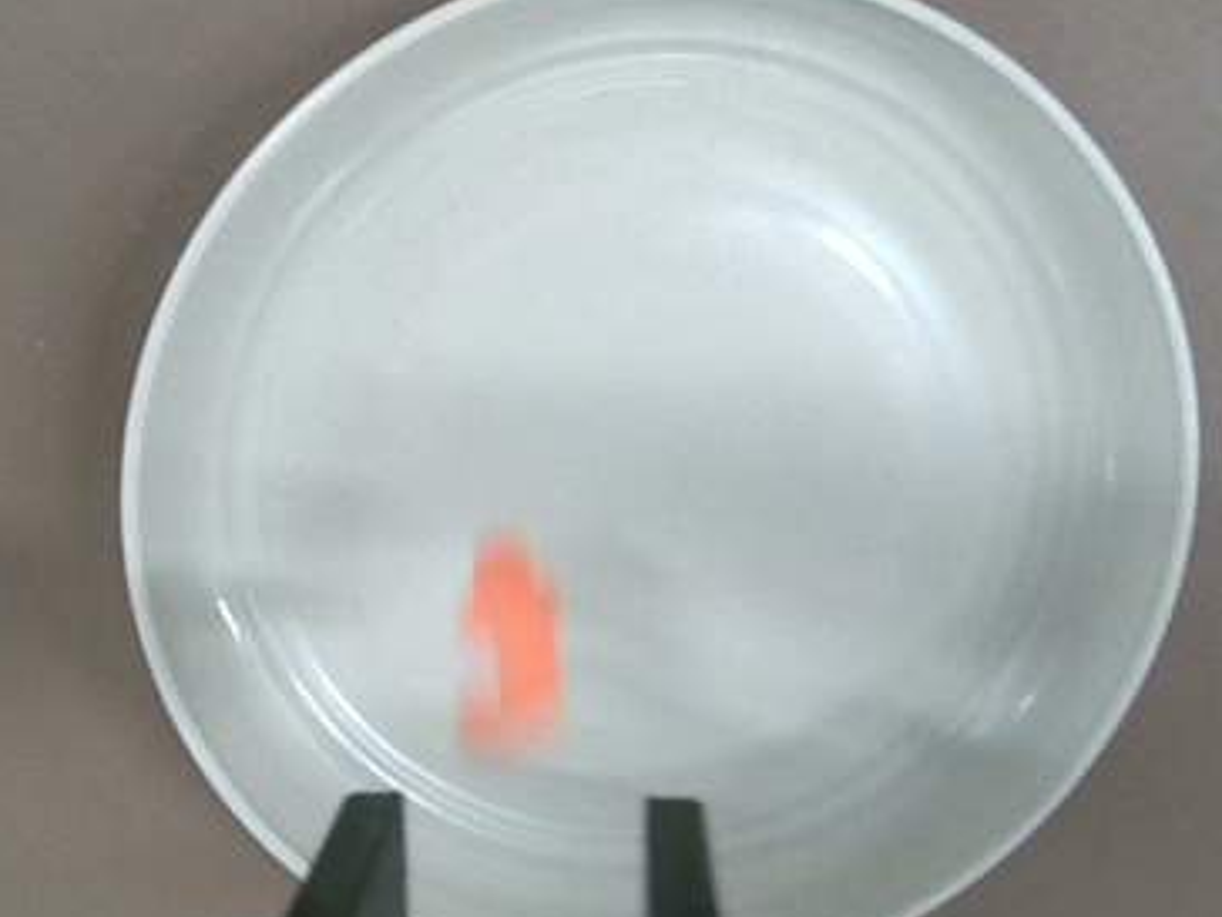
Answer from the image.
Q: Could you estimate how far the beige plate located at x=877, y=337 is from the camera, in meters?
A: Around 0.255 m.
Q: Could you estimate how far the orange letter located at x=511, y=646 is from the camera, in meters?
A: Around 0.260 m.
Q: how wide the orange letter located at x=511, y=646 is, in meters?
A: Around 0.019 m across.
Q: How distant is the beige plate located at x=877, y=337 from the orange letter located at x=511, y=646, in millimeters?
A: It comes to 95 mm.
